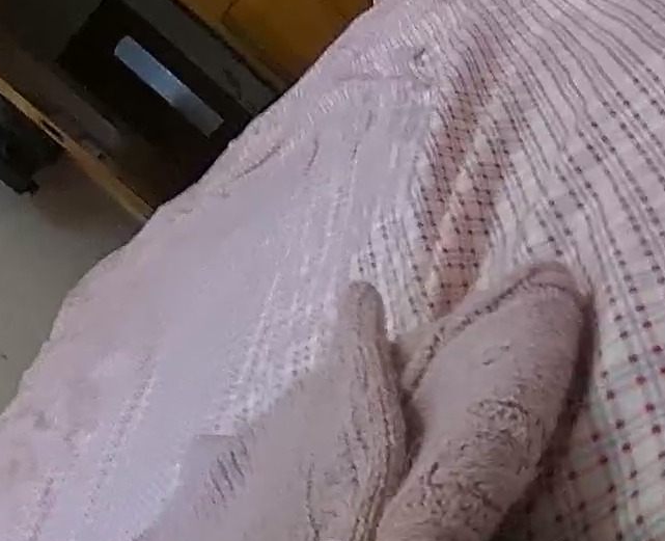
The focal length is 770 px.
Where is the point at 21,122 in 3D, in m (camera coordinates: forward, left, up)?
(2.837, 1.216, 0.610)

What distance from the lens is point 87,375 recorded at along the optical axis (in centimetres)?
79.9

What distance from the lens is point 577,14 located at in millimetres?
304

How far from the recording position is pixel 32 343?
2767 millimetres

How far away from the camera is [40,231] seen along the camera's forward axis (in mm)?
3179

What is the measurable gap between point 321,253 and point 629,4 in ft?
0.631

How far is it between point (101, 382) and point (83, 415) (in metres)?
0.054

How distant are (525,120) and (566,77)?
0.075ft

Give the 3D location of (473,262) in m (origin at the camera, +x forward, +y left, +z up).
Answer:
(0.232, -0.042, 0.003)

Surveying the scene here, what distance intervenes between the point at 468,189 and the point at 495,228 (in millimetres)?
36

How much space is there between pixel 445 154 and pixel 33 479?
0.513 metres

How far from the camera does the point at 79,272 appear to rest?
3.196 m

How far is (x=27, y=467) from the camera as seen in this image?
714 millimetres

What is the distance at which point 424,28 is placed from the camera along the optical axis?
644mm

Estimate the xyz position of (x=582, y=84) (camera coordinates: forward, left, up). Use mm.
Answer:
(251, -84, 66)

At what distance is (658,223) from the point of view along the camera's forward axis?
0.532ft

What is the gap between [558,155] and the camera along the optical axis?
22.8cm
